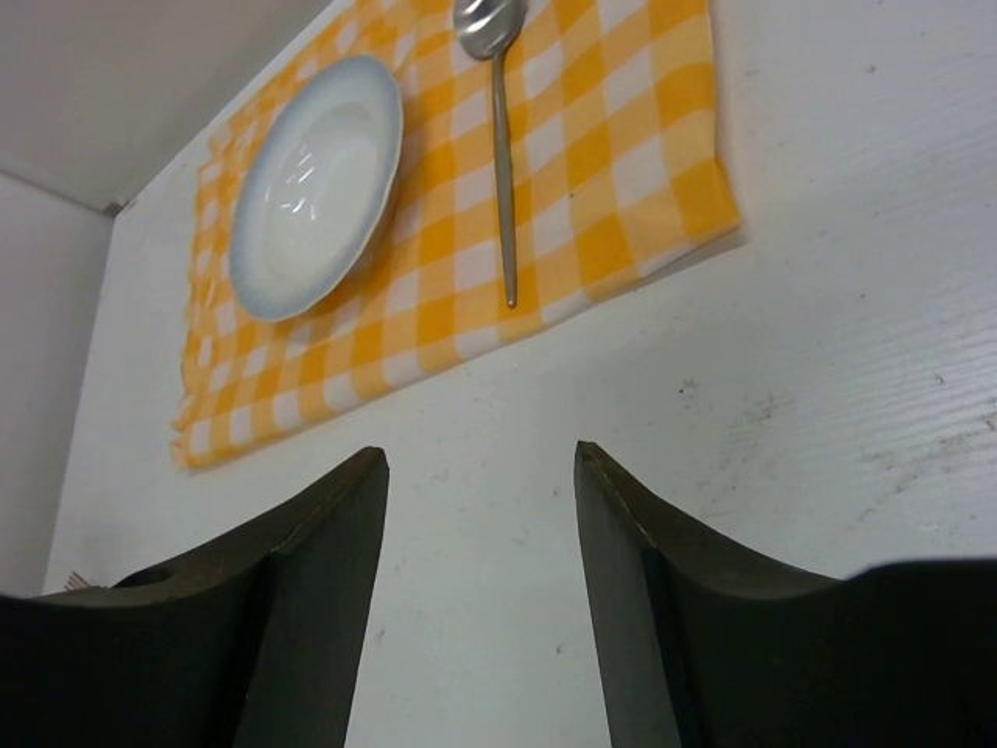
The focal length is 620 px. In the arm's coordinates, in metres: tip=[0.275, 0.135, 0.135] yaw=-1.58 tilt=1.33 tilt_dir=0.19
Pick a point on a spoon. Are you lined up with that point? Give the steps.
Spoon: at (486, 24)
Where the gripper would land if lowered straight down: (682, 515)
Gap right in the image ≈ -0.065 m
Gap up in the image ≈ 0.277 m
Image right, in the arm's axes = (cos(yaw), sin(yaw)) = (cos(-1.58), sin(-1.58)) = (-0.009, -1.000)
Image up, in the arm's axes = (-sin(yaw), cos(yaw)) = (1.000, -0.009)
Move = gap right · image right + gap up · image up = -0.065 · (-0.009, -1.000) + 0.277 · (1.000, -0.009) = (0.278, 0.063) m
New position = tip + move = (0.275, 0.135) + (0.278, 0.063) = (0.553, 0.198) m
Distance to move = √(0.278² + 0.063²) = 0.285 m
Lined up (within 0.02 m)? 0.285 ≥ 0.02, so no
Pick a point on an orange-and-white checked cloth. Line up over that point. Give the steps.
Orange-and-white checked cloth: at (620, 183)
Where the gripper would land if lowered straight down: (682, 515)
Gap right in the image ≈ 0.002 m
Gap up in the image ≈ 0.137 m
Image right, in the arm's axes = (cos(yaw), sin(yaw)) = (cos(-1.58), sin(-1.58)) = (-0.009, -1.000)
Image up, in the arm's axes = (-sin(yaw), cos(yaw)) = (1.000, -0.009)
Move = gap right · image right + gap up · image up = 0.002 · (-0.009, -1.000) + 0.137 · (1.000, -0.009) = (0.137, -0.003) m
New position = tip + move = (0.275, 0.135) + (0.137, -0.003) = (0.412, 0.132) m
Distance to move = √(0.137² + (-0.003)²) = 0.137 m
Lined up before moving (within 0.02 m)? 0.137 ≥ 0.02, so no
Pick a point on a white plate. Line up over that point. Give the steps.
White plate: at (313, 206)
Where the gripper would land if lowered straight down: (682, 515)
Gap right in the image ≈ -0.228 m
Gap up in the image ≈ 0.237 m
Image right, in the arm's axes = (cos(yaw), sin(yaw)) = (cos(-1.58), sin(-1.58)) = (-0.009, -1.000)
Image up, in the arm's axes = (-sin(yaw), cos(yaw)) = (1.000, -0.009)
Move = gap right · image right + gap up · image up = -0.228 · (-0.009, -1.000) + 0.237 · (1.000, -0.009) = (0.239, 0.226) m
New position = tip + move = (0.275, 0.135) + (0.239, 0.226) = (0.514, 0.361) m
Distance to move = √(0.239² + 0.226²) = 0.329 m
Lined up before moving (within 0.02 m)? 0.329 ≥ 0.02, so no
